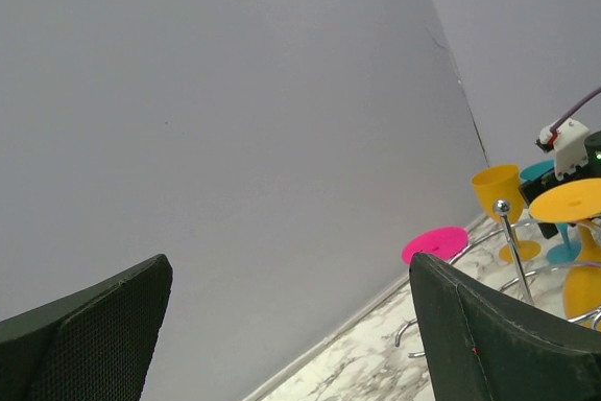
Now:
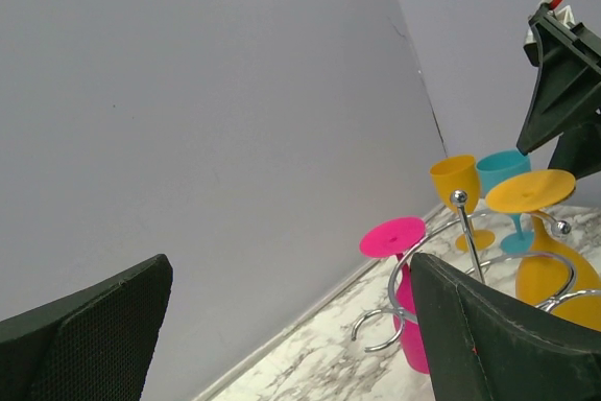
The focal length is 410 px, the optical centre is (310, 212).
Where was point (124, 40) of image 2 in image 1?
[176, 61]
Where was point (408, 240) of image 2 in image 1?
[450, 250]
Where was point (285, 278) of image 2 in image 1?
[326, 287]
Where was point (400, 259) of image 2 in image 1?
hidden
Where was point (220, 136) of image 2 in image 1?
[264, 149]
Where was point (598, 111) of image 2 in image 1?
out of view
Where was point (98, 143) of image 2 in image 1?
[151, 158]
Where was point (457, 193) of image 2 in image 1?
[500, 203]
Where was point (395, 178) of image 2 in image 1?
[436, 188]
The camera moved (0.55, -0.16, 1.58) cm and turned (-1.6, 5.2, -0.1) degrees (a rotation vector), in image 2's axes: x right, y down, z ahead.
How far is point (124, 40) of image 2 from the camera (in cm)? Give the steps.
In image 1: (176, 61)
Lens distortion: small
Corrected for the turn = (176, 61) rotated by (1.6, -5.2, 0.1) degrees = (132, 42)
Shift in x = 132 - 124 = 8 px, too small to triangulate
Depth ≈ 61.0 cm
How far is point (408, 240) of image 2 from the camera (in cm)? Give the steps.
In image 1: (450, 250)
Lens distortion: small
Corrected for the turn = (450, 250) rotated by (1.6, -5.2, 0.1) degrees = (409, 238)
Shift in y = 238 - 240 = -2 px, too small to triangulate
Depth ≈ 42.1 cm
